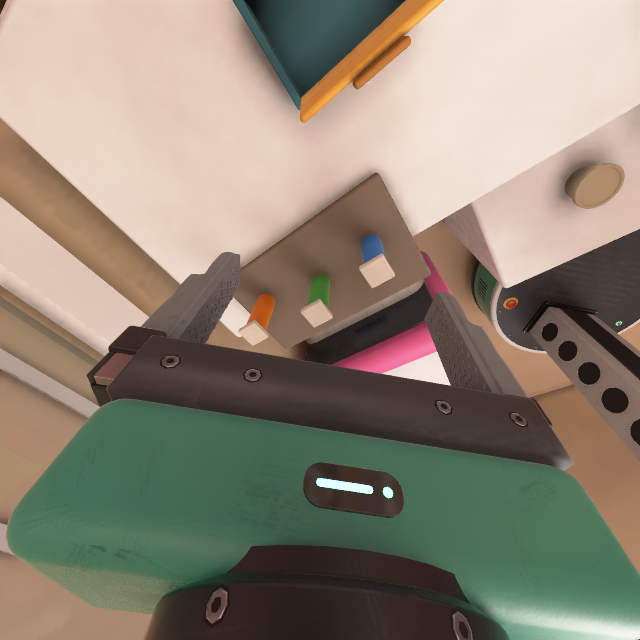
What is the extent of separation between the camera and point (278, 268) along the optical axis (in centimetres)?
42.4

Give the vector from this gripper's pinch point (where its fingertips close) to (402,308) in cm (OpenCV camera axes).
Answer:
(18.2, -0.8, 49.8)

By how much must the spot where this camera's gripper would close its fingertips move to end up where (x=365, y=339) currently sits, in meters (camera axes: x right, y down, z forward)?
(0.096, 0.064, 0.499)

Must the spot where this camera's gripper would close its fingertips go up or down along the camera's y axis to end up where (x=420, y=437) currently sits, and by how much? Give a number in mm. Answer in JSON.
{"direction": "down", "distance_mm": 46}

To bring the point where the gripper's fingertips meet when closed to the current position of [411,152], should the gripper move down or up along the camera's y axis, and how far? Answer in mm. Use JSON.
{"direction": "up", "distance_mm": 181}

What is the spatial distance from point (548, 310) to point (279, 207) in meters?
1.065

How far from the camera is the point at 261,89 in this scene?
31.2 cm

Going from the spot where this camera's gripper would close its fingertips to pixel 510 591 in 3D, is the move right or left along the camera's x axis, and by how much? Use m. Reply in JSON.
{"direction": "right", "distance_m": 0.021}

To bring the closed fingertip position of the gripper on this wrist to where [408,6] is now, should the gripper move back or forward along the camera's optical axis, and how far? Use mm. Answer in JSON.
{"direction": "forward", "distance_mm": 39}

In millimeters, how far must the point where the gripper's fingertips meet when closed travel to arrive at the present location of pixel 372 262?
157

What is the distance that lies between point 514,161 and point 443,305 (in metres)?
0.308

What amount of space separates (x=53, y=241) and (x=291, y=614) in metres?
0.481

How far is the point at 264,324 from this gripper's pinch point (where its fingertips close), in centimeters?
24.1

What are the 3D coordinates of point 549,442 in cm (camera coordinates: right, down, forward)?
(5.8, 3.1, 7.1)

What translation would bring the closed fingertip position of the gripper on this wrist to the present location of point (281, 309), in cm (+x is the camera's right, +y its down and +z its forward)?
(-7.3, 0.1, 30.4)

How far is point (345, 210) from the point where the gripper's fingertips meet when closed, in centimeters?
24.1

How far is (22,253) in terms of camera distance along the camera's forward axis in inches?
12.70

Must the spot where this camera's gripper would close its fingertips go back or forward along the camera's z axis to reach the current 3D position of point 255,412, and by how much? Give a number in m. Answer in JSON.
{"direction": "back", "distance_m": 0.100}

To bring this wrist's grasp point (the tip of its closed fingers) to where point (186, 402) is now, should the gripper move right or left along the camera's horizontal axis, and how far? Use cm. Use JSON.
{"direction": "left", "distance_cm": 4.0}

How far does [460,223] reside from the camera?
793mm
